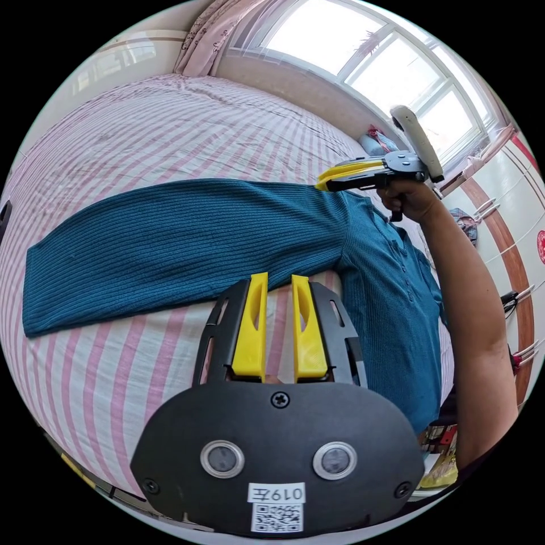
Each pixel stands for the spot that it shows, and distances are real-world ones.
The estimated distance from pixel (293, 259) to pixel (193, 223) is 16.5 cm.
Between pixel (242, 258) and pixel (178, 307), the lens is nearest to pixel (178, 307).
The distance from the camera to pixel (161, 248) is 18.0 cm.
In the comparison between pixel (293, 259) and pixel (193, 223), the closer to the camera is pixel (193, 223).
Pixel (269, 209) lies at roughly 27.6 cm from the camera.
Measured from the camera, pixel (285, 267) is 24.9 cm away.
